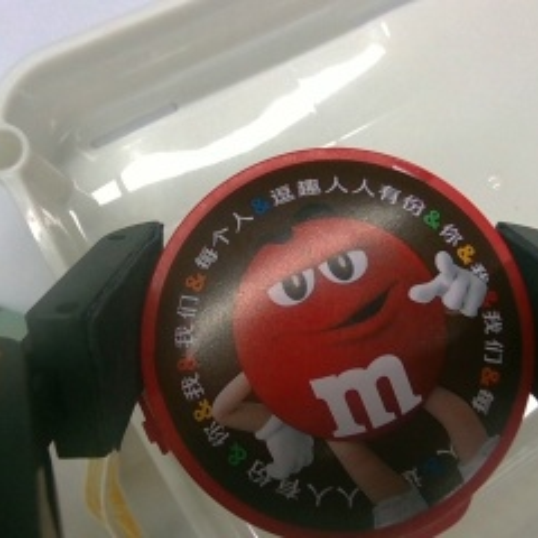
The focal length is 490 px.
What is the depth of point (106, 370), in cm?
7.1
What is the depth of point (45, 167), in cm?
15.7
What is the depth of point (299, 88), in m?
0.20
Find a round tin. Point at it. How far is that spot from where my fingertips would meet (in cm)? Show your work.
Where the fingertips would meet: pixel (337, 277), depth ≈ 11.2 cm
Round tin: pixel (335, 346), depth ≈ 7.4 cm
Ahead = object depth − fingertip depth = 7.4 − 11.2 = -3.8 cm
Right of the fingertips ≈ -0.4 cm
Down from the fingertips ≈ 1.0 cm
Straight-line distance = √(ahead² + right² + down²) = √((-3.8)² + (-0.4)² + 1.0²) = 3.9 cm
